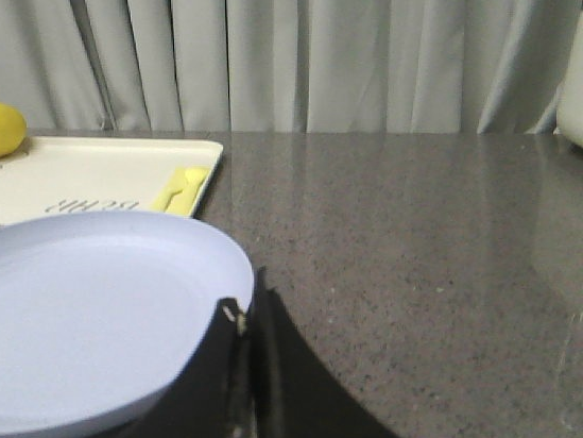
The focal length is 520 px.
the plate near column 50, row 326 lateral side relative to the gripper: left
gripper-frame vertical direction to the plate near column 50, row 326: down
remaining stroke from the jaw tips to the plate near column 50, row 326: 18 cm
